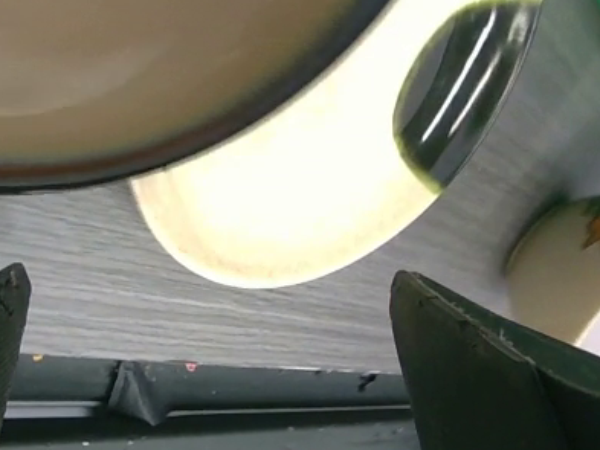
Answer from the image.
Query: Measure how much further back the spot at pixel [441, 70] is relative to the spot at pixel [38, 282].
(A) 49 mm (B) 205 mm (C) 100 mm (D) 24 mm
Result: A
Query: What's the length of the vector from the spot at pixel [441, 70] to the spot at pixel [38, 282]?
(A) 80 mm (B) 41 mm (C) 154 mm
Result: C
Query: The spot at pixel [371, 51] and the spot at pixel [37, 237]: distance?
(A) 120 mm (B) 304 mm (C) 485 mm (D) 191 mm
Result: A
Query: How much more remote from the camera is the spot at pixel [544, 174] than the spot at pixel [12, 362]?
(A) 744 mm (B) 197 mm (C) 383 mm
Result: B
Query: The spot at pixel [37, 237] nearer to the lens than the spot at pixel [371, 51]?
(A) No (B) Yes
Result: B
